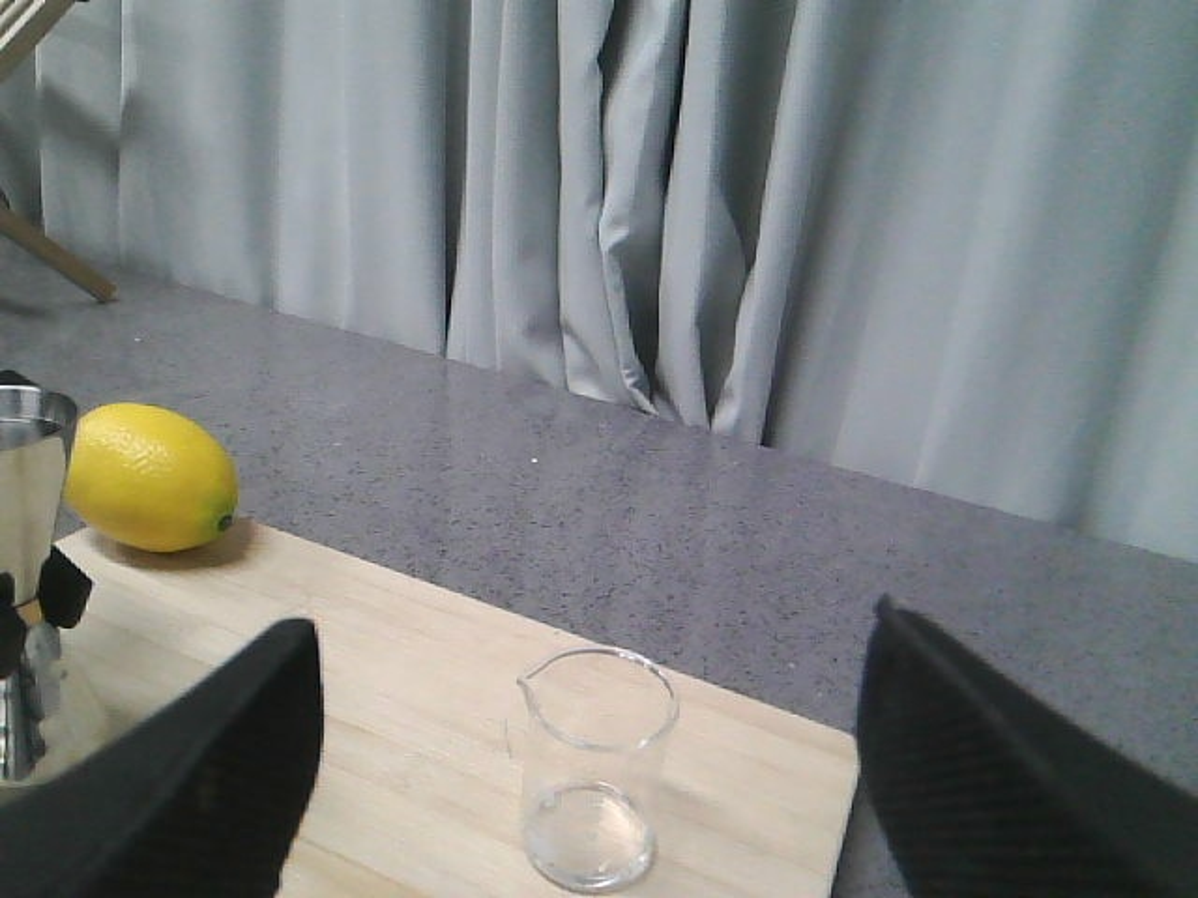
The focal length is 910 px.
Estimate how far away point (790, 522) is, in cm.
57.9
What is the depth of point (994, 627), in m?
0.49
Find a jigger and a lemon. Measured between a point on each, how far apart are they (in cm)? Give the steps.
Jigger: pixel (51, 715), depth: about 29.4 cm
Lemon: pixel (152, 481), depth: about 40.5 cm
Gap across the image: about 7.2 cm
Depth gap = 40.5 - 29.4 = 11.1 cm
Total distance = sqrt(gap across the image^2 + depth gap^2) = sqrt(7.2^2 + 11.1^2) = 13.2 cm
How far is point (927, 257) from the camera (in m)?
0.62
